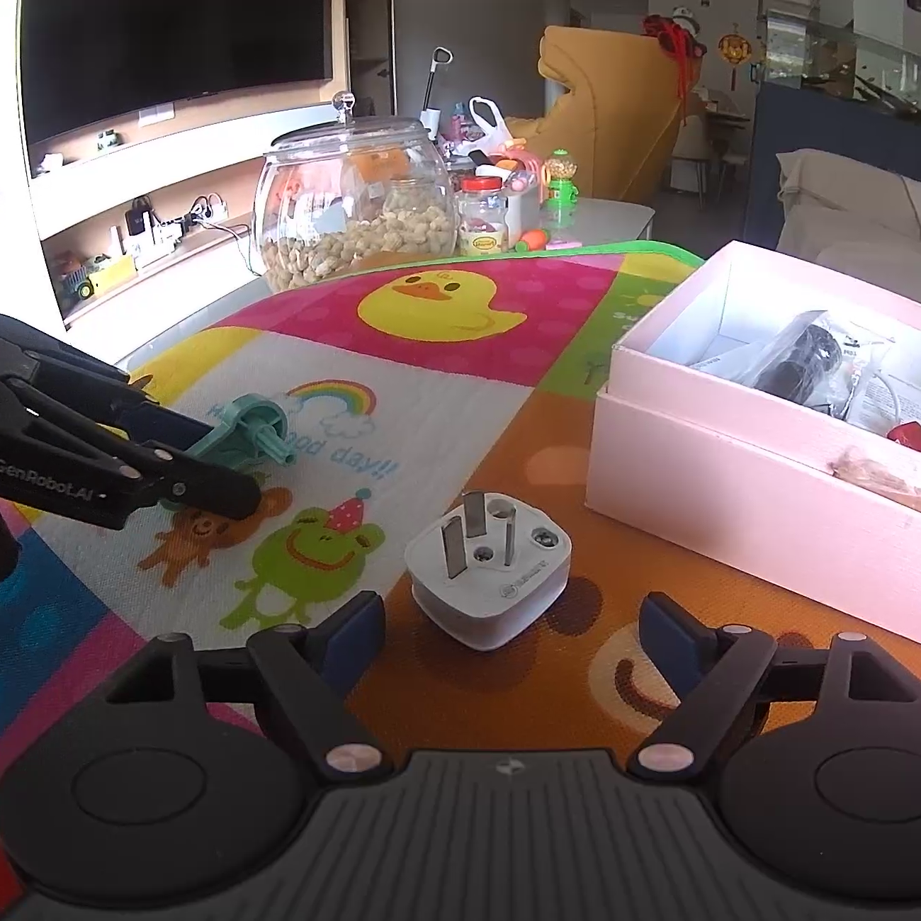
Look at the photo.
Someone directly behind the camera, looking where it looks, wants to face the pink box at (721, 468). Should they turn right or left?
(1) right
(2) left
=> 1
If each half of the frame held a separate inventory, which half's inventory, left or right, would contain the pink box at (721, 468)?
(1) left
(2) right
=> 2
